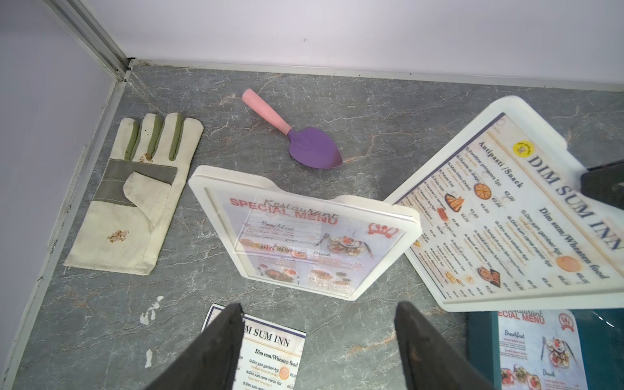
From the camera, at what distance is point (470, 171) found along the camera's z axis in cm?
22.2

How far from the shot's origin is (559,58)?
450 millimetres

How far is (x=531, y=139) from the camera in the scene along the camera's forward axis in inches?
6.94

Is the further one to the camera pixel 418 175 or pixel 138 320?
pixel 138 320

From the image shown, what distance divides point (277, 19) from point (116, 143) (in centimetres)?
35.5

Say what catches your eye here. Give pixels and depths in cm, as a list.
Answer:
- DIM SUM INN menu (526, 216): 19.5 cm
- SPECIAL MENU holder (381, 207): 15.1 cm

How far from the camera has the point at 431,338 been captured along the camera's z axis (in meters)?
0.07

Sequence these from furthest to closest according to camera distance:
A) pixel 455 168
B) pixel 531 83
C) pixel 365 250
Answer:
1. pixel 531 83
2. pixel 455 168
3. pixel 365 250

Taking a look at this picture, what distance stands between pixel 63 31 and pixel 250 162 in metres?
0.39

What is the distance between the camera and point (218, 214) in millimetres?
185

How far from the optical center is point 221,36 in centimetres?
43.4

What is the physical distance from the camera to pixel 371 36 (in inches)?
16.78

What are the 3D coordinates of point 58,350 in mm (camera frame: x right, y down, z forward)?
(-342, 198, 292)

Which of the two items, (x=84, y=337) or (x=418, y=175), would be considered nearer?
(x=418, y=175)

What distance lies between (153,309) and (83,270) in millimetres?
124

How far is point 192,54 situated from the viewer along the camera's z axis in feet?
1.53

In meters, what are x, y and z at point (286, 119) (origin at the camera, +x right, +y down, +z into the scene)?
(-0.053, -0.131, 0.423)

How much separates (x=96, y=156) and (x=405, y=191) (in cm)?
51.8
